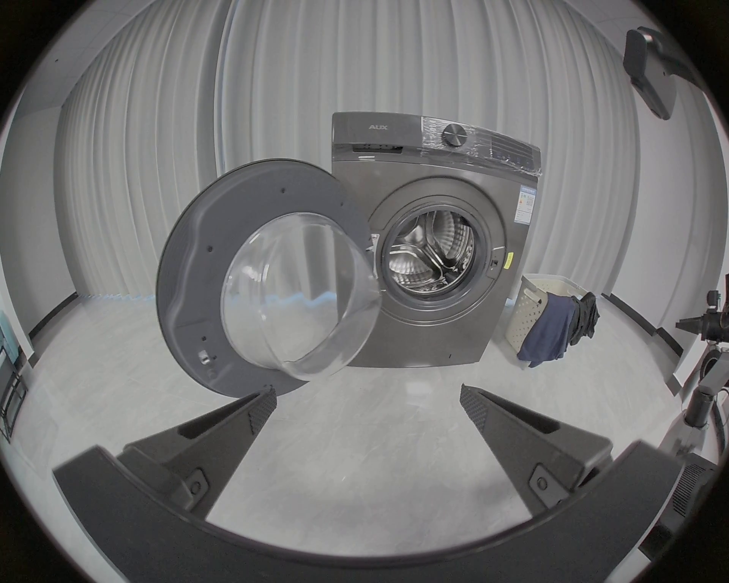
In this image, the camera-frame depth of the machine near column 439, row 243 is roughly 79 centimetres.
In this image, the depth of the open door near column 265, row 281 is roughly 24 centimetres.
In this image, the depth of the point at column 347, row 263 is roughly 35 centimetres.
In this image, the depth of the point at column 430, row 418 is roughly 57 centimetres.
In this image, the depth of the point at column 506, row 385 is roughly 66 centimetres.
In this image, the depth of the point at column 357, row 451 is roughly 48 centimetres.
